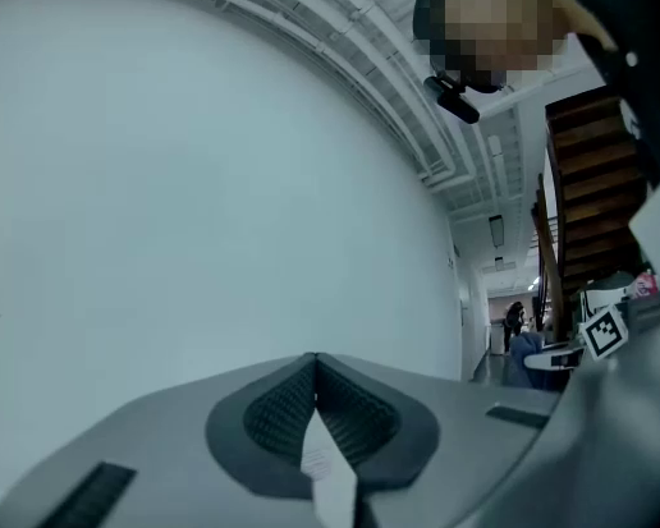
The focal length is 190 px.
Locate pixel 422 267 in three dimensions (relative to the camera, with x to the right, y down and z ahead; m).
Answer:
(0.623, 0.028, 1.250)

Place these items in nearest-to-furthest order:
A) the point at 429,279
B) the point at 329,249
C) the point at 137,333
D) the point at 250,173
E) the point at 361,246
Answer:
the point at 137,333
the point at 250,173
the point at 329,249
the point at 361,246
the point at 429,279

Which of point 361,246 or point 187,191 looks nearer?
point 187,191

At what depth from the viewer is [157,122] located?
30.0cm

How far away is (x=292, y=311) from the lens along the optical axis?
486mm

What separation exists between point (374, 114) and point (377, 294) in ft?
4.50

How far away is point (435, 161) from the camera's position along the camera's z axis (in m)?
1.68

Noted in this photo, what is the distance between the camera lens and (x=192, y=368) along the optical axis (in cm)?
29.5

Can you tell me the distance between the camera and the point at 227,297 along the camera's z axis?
0.38m

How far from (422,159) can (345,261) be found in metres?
1.45

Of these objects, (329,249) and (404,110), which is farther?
(404,110)

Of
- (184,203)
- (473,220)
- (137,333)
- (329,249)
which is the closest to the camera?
(137,333)

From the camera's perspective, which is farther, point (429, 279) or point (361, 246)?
point (429, 279)

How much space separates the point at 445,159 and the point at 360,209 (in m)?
1.34

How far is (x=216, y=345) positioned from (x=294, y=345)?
193 millimetres

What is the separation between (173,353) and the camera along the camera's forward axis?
27.8 cm

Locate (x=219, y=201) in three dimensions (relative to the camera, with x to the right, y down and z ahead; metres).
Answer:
(-0.260, -0.149, 0.401)

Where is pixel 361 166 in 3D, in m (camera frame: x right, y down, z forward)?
(0.167, -0.497, 0.926)

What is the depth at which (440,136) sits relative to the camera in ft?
4.29

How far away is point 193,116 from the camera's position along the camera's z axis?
0.37 metres

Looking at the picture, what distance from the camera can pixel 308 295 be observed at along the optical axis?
53.4 cm

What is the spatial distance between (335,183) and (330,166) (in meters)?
0.08

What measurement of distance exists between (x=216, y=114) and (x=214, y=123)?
4.3 cm
